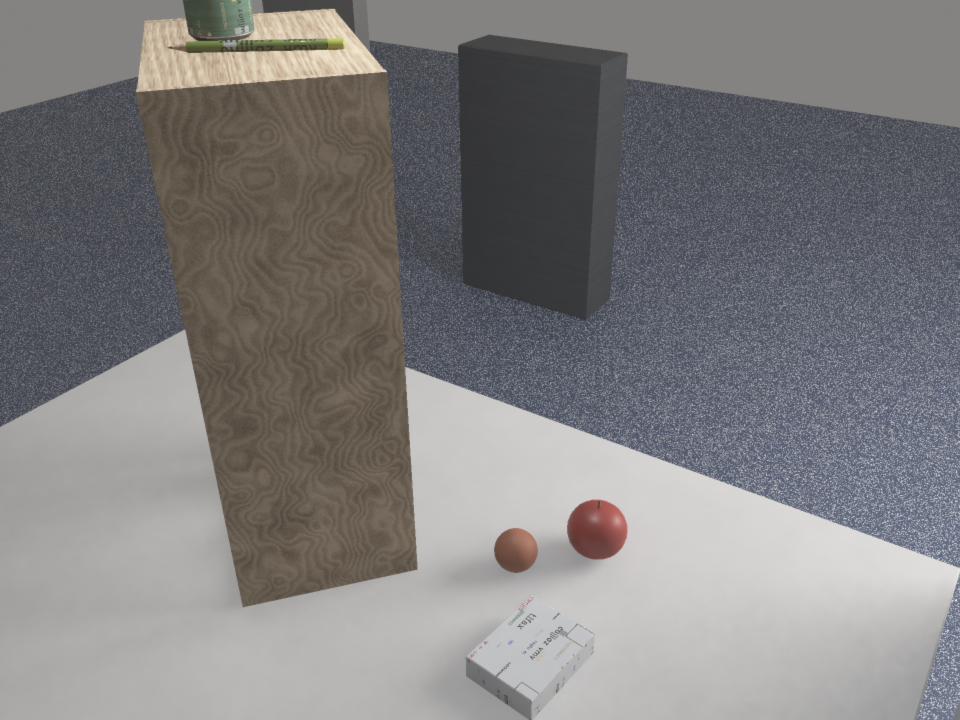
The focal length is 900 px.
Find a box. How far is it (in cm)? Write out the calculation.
Location: (530, 657)
Edges: (493, 694), (565, 616)
Span in the image = √((565 − 493)² + (694 − 616)²) = 106 px
True span ≈ 9.4 cm
Distance from the camera = focal length × true span / span in the image = 900 × 9.4 / 106 = 79.8 cm
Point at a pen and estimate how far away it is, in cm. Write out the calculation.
Location: (260, 45)
Edges: (168, 47), (344, 43)
Span in the image = √((344 − 168)² + (47 − 43)²) = 176 px
True span ≈ 13.4 cm
Distance from the camera = focal length × true span / span in the image = 900 × 13.4 / 176 = 68.5 cm
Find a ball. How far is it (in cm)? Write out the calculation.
Location: (515, 550)
Edges: (500, 535), (531, 565)
Span in the image = √((531 − 500)² + (565 − 535)²) = 43 px
True span ≈ 4.1 cm
Distance from the camera = focal length × true span / span in the image = 900 × 4.1 / 43 = 85.8 cm
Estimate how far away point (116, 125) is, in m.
4.722
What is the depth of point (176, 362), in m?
1.225
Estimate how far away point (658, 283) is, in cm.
310.1
